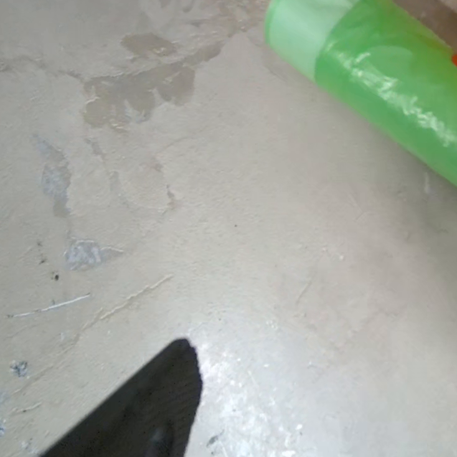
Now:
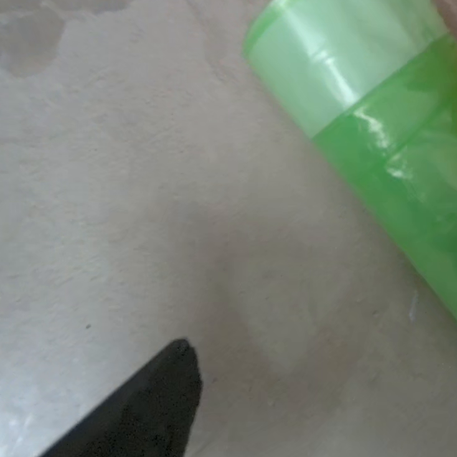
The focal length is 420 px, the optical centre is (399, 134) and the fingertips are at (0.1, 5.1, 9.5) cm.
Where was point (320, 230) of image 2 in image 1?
[351, 147]
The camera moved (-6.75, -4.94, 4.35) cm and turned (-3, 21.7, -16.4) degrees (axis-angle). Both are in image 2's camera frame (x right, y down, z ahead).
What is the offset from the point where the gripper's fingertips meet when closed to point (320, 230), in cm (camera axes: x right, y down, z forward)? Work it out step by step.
In image 1: (351, 147)
Lens distortion: small
Corrected for the turn = (351, 147) rotated by (3, -21.7, 16.4) degrees = (177, 85)
Shift in y = 85 − 230 = -145 px
Pixels from centre = 85 − 134 = -49 px
Depth = (focal length × move down − pixels from centre × move ahead) / shift = (420 × (-4.94) − (-49) × 4.35) / (-145) = (-2074.8 − (-213.15)) / (-145) = -1861.65 / (-145) = 12.8 cm
Right of the camera ≈ -2.4 cm
Down from the camera ≈ 2.7 cm
From the fingertips = (right, down, depth) − fingertips = (-2.4, 2.7, 12.8) − (0.1, 5.1, 9.5) = (-2.5, -2.4, 3.3) cm
Would the fingertips close on that exact spot? no
